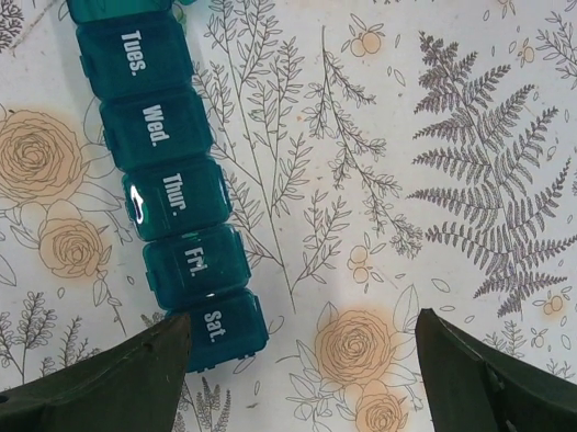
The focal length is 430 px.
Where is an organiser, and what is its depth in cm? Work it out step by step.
Location: (135, 57)
Edge pixels: (124, 188), (214, 161)
Size in the image = sqrt((214 - 124)^2 + (188 - 161)^2) = 94 px
Real size: about 3.7 cm
Distance = focal length * real size / size in the image = 430 * 3.7 / 94 = 16.9 cm
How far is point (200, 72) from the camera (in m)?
0.194
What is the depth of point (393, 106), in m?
0.216
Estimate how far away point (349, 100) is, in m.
0.211
